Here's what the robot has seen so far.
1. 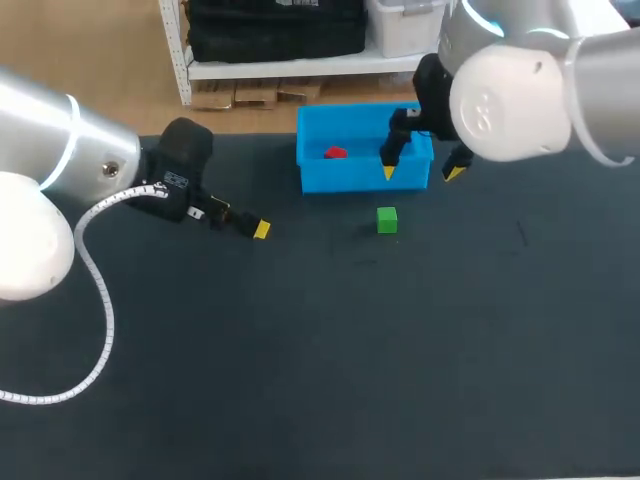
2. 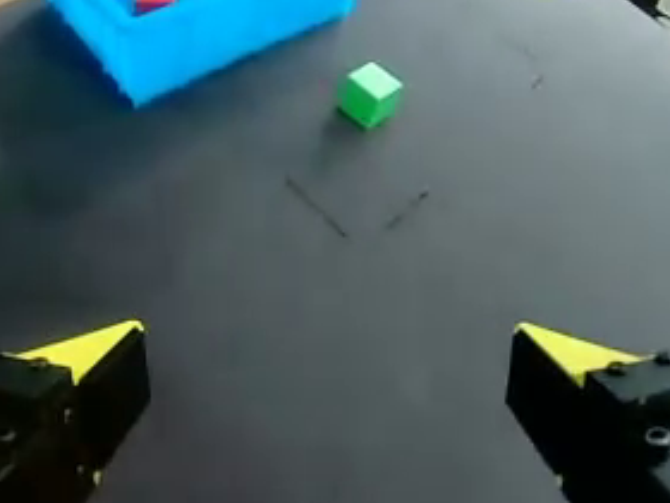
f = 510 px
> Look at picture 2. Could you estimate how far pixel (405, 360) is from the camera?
~0.262m
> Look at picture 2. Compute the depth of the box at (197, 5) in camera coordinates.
~0.267m
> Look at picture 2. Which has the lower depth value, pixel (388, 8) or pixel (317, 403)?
Pixel (317, 403)
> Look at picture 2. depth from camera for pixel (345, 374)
~0.251m
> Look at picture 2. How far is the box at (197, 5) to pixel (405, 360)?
~0.236m
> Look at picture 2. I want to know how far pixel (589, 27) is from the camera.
~0.528m
